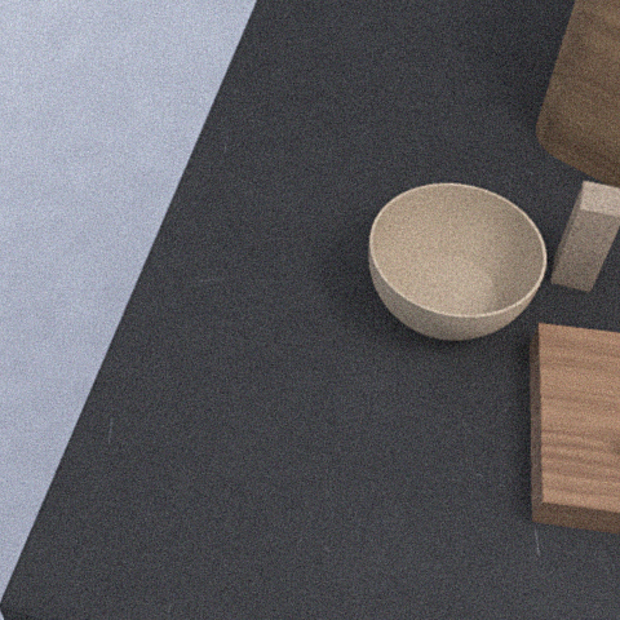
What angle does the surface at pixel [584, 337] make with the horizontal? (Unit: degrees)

0

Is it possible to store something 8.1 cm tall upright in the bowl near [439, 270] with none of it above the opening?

no

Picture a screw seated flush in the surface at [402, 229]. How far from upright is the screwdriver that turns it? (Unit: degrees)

67

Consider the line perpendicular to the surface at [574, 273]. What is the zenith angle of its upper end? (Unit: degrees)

90

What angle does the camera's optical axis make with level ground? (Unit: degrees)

53

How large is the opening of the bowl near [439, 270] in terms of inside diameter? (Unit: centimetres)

9.7

